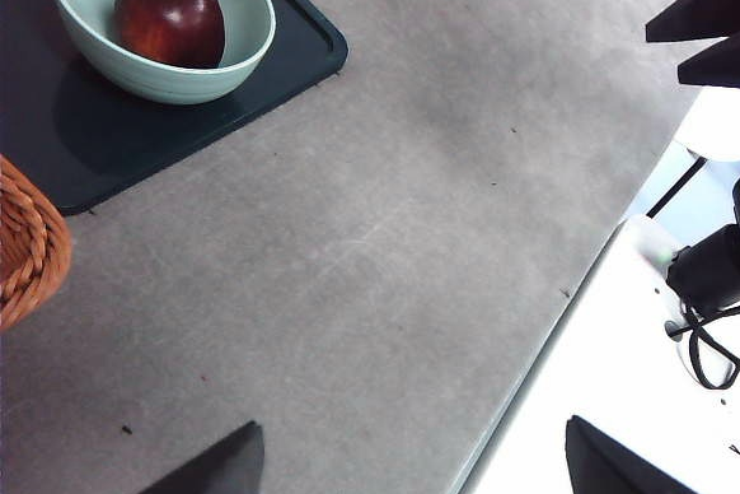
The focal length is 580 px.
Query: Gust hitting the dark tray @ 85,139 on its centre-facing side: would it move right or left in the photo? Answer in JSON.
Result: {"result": "left"}
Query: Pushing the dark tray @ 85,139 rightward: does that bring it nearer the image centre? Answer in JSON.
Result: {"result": "yes"}
